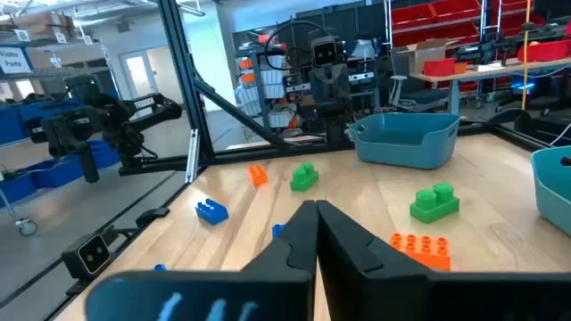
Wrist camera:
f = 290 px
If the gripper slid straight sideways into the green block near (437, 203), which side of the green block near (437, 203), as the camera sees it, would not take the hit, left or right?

right

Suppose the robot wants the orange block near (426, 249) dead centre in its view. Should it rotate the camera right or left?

right

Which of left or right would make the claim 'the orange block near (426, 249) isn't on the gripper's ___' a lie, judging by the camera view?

right

